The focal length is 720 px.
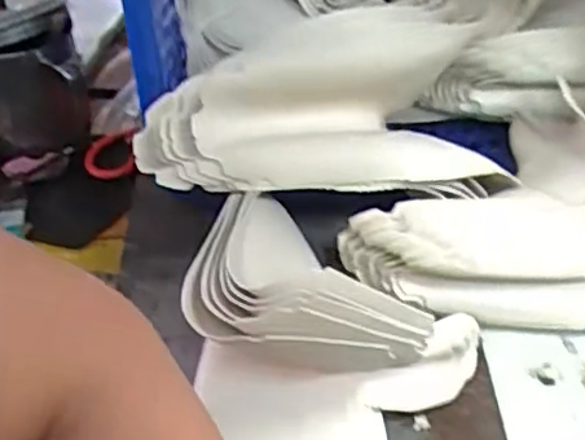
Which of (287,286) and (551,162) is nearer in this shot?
(287,286)

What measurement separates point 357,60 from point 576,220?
0.169m

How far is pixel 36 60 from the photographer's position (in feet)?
2.300

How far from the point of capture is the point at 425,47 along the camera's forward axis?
461 millimetres

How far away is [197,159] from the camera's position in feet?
1.576

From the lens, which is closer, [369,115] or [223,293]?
[223,293]

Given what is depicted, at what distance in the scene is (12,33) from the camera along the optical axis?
688 millimetres

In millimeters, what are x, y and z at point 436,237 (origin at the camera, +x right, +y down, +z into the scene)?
(89, 11, 443)

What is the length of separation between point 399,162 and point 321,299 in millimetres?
147

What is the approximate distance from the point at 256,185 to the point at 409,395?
16.7cm

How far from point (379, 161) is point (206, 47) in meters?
0.196

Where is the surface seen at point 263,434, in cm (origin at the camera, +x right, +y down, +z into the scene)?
(-1.6, 12.0, 39.9)

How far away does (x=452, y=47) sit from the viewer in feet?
1.541

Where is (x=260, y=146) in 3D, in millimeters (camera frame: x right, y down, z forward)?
(-20, -47, 478)

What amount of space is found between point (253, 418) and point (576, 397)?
208mm

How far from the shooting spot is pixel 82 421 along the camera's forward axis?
24.6cm

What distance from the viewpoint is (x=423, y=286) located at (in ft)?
1.559

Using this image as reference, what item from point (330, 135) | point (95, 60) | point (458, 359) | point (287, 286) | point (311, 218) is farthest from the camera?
point (95, 60)

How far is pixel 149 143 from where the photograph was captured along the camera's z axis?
1.647 ft

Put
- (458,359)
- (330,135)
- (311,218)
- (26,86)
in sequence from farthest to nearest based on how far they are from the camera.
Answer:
(26,86)
(311,218)
(330,135)
(458,359)

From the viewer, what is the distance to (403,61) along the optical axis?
1.516 feet

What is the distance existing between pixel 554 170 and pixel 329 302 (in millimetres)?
229

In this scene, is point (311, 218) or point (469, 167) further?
point (311, 218)
